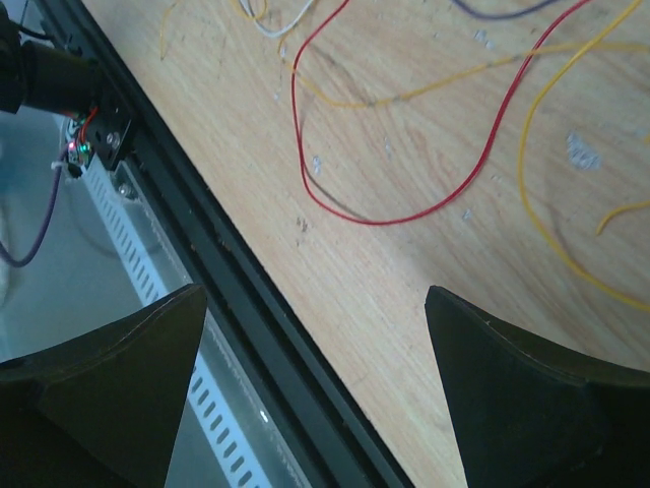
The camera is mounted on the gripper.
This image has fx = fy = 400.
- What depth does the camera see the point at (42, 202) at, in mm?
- About 527 mm.
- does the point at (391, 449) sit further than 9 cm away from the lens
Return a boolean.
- True
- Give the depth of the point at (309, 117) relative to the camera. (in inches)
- About 10.0 in.
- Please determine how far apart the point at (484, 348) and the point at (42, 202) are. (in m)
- About 0.606 m.
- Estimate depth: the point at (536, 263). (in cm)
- About 17.4 cm.
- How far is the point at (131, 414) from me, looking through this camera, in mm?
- About 94 mm.
